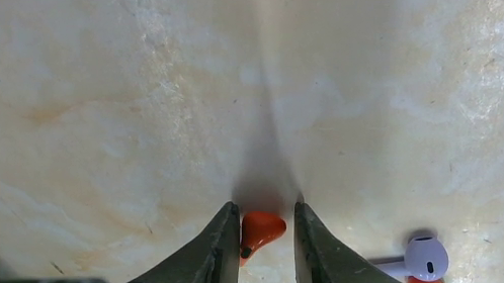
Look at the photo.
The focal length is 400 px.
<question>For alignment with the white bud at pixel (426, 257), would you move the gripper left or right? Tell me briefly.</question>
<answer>Right, I think.</answer>
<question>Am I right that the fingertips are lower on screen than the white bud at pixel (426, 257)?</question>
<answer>No.</answer>
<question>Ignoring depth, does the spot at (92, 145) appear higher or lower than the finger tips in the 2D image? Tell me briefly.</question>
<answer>In the 2D image, the spot at (92, 145) appears higher than the finger tips.</answer>
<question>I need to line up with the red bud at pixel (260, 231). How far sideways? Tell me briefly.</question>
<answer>About 0.3 centimetres to the left, I think.</answer>
